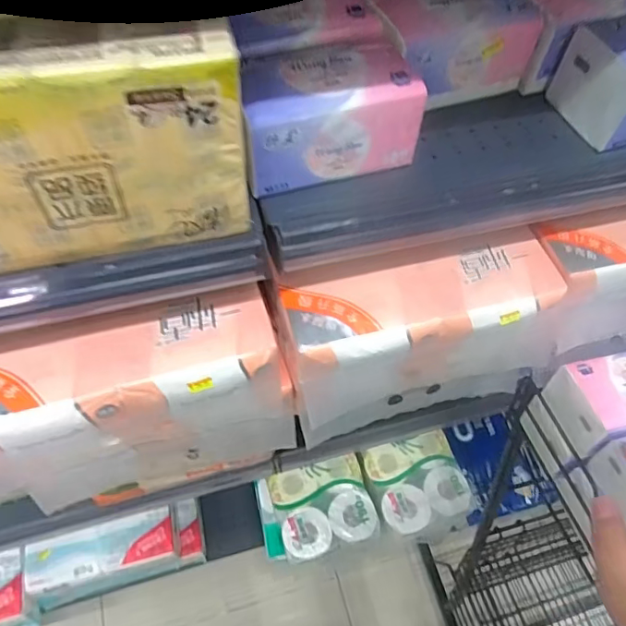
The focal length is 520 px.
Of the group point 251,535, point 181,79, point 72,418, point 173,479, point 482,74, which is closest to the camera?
point 181,79

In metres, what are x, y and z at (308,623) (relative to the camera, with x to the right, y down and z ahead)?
(-0.011, 0.795, 1.325)

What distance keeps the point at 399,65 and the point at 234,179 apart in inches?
6.39

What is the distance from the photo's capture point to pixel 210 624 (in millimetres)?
1303

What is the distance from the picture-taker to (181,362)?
460 millimetres

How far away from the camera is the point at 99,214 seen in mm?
352

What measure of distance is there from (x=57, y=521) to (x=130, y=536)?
0.152 m

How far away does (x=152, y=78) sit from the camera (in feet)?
0.928

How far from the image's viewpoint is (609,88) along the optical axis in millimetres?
449

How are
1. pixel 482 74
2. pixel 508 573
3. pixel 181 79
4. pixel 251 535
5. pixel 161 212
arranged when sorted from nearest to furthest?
pixel 181 79, pixel 161 212, pixel 482 74, pixel 508 573, pixel 251 535

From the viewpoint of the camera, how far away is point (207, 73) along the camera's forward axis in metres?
0.290

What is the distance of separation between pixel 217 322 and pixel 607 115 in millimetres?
396

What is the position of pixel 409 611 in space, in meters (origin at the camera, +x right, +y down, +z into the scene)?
(0.250, 0.773, 1.341)

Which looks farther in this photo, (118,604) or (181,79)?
(118,604)

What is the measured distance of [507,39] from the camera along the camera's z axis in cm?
46.6

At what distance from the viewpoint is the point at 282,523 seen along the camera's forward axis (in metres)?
1.052

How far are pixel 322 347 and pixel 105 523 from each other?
0.880 metres

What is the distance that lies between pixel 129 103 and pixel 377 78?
19.2cm

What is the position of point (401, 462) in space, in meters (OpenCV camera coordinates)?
(0.191, 0.324, 1.124)

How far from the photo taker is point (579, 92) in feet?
1.576

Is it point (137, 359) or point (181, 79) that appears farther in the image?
point (137, 359)

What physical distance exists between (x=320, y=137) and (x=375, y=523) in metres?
0.881

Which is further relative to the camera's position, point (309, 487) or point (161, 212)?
point (309, 487)
